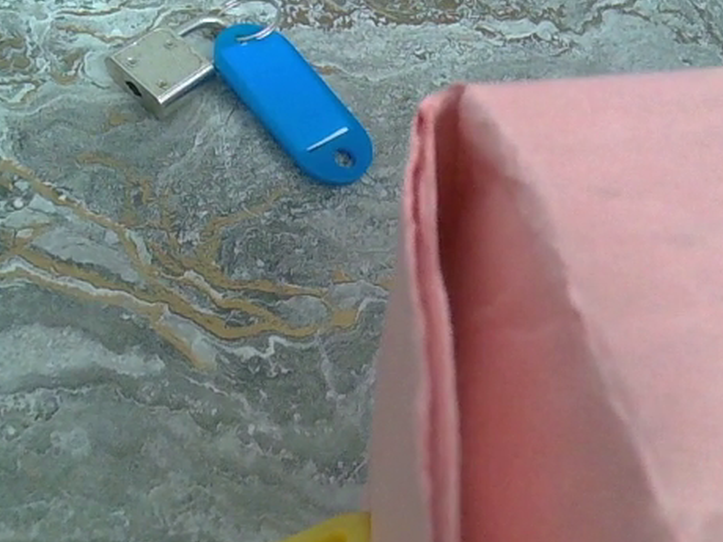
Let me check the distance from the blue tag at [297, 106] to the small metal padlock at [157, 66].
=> 33 mm
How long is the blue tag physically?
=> 50 mm
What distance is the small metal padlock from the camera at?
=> 142 mm
